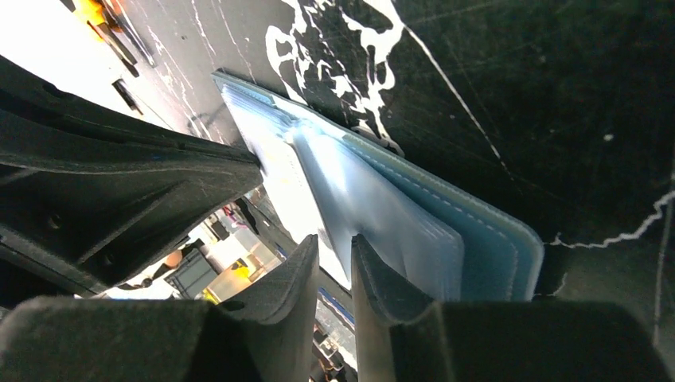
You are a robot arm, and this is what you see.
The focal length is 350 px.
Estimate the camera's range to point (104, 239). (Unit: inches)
5.1
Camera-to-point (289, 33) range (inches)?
3.8
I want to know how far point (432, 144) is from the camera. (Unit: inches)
3.2
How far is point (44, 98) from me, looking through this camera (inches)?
4.4
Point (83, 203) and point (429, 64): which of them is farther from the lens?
point (83, 203)
